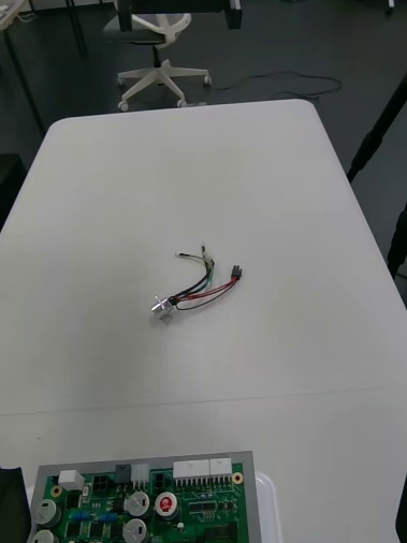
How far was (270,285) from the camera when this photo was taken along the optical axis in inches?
27.84

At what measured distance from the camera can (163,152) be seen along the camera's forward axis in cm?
104.0

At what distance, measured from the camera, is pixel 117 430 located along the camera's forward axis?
0.56 meters

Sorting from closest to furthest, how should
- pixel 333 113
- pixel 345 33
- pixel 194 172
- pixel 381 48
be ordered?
pixel 194 172 < pixel 333 113 < pixel 381 48 < pixel 345 33

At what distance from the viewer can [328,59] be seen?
331.5 cm

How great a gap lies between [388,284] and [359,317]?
8.9 centimetres

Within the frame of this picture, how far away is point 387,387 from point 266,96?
2766 mm

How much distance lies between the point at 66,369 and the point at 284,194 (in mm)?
541

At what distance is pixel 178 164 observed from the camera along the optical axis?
99.8cm

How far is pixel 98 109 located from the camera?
9.616 feet

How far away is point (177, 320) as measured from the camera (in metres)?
0.68

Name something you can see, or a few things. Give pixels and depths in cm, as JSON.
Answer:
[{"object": "harness", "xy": [197, 285], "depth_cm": 71.3}]

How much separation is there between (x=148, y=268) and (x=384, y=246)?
1411 millimetres

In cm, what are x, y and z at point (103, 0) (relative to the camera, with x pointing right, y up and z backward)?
(-106.2, 289.2, -453.1)

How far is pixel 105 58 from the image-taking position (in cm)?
359.7

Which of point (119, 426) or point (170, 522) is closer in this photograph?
point (170, 522)

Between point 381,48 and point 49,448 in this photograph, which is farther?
point 381,48

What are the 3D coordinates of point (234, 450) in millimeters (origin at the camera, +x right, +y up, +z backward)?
(39, -224, -523)
